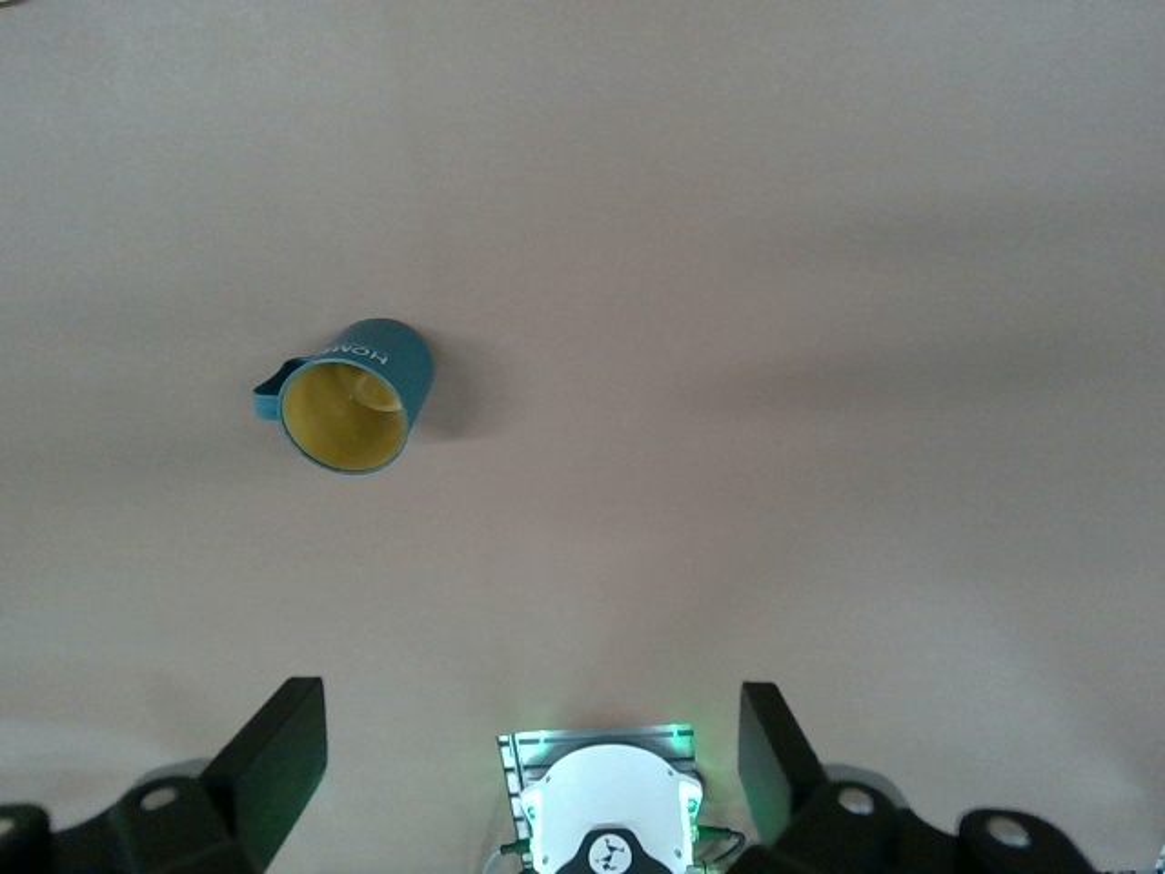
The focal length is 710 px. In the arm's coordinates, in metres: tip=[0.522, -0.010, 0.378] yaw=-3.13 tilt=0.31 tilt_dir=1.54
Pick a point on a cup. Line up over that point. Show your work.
Cup: at (346, 401)
Going straight down, the gripper lands at: (573, 302)
Error right in the image ≈ -0.173 m
Error up in the image ≈ -0.073 m
Image right, in the arm's axes = (cos(yaw), sin(yaw)) = (cos(-3.13), sin(-3.13)) = (-1.000, -0.012)
Image up, in the arm's axes = (-sin(yaw), cos(yaw)) = (0.012, -1.000)
Move = error right × image right + error up × image up = -0.173 × (-1.000, -0.012) + (-0.073) × (0.012, -1.000) = (0.172, 0.075) m
Target = tip + move = (0.522, -0.010) + (0.172, 0.075) = (0.694, 0.065) m
Distance to move = √(0.172² + 0.075²) = 0.188 m
Lined up before moving (within 0.02 m)? 0.188 ≥ 0.02, so no
